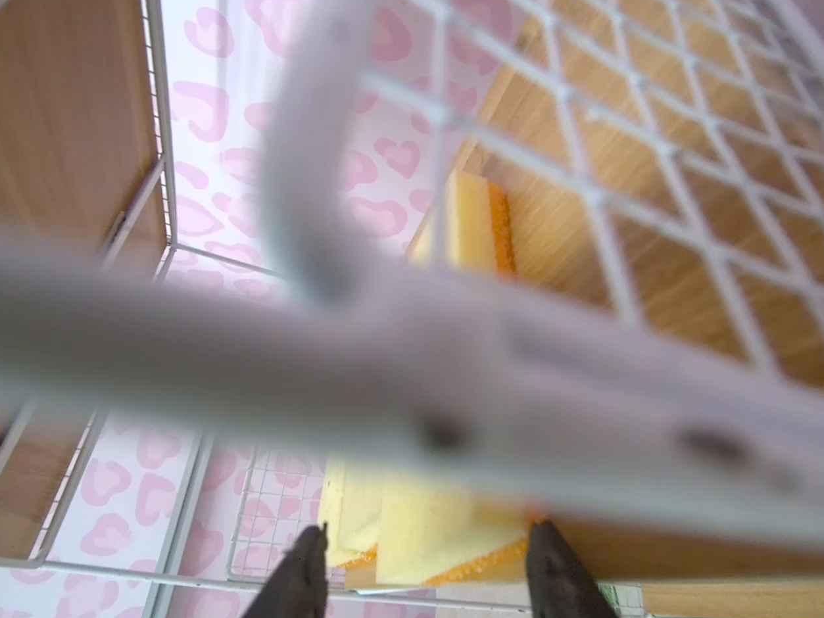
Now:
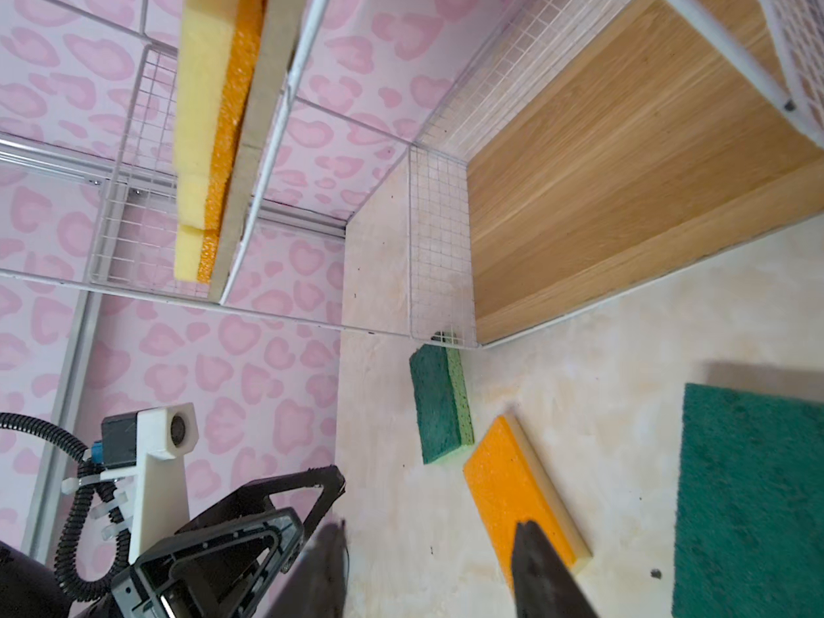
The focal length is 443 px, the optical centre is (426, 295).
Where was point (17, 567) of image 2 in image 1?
moved
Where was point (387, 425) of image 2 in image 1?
out of view
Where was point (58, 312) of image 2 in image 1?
[161, 487]
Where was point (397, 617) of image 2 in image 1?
out of view
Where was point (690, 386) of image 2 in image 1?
out of view
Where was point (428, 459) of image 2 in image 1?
out of view
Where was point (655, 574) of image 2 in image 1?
out of view
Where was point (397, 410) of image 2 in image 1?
out of view
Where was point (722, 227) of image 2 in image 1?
out of view
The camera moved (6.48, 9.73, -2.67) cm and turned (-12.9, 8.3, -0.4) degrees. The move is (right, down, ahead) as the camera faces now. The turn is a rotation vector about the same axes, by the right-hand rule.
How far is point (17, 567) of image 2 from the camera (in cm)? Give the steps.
Same point in image 1: it moved, so can't triangulate
Depth ≈ 25.1 cm
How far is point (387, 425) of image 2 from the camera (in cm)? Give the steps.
Same point in image 1: out of view, so can't triangulate
Depth ≈ 59.4 cm
